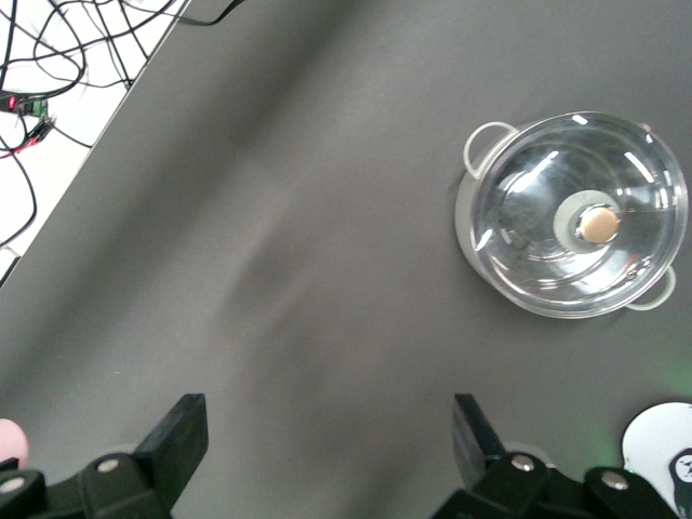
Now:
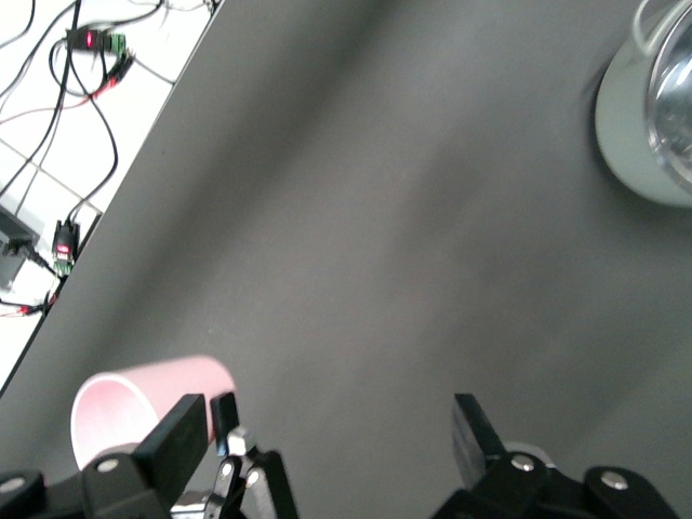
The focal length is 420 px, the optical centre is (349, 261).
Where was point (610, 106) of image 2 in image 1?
[461, 209]
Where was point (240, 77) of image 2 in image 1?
[150, 148]
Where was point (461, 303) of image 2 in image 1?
[341, 363]
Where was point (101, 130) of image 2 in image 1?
[21, 182]
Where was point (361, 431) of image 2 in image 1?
[251, 472]
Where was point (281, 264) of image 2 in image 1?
[182, 317]
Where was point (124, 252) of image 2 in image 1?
[39, 295]
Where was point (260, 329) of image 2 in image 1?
[161, 373]
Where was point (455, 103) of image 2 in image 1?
[339, 188]
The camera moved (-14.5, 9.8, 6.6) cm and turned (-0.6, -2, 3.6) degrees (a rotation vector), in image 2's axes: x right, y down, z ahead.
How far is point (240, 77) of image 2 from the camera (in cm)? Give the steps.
In image 1: (150, 148)
Lens distortion: small
With the camera's turn undone = (150, 148) rotated by (0.6, 2, -3.6) degrees = (160, 157)
Shift in x = 160 - 240 = -80 px
Pixels from centre = 160 - 349 = -189 px
Depth = (focal length · move right - pixels from centre · move ahead) / shift = (420 · (-14.5) - (-189) · 6.6) / (-80) = (-6090 - (-1247.4)) / (-80) = -4842.6 / (-80) = 60.5 cm
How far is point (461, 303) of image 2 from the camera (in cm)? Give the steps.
In image 1: (341, 363)
Lens distortion: small
With the camera's turn undone = (341, 363) rotated by (0.6, 2, -3.6) degrees = (362, 358)
Shift in x = 362 - 461 = -99 px
Pixels from centre = 362 - 349 = 13 px
Depth = (focal length · move right - pixels from centre · move ahead) / shift = (420 · (-14.5) - 13 · 6.6) / (-99) = (-6090 - 85.8) / (-99) = -6175.8 / (-99) = 62.4 cm
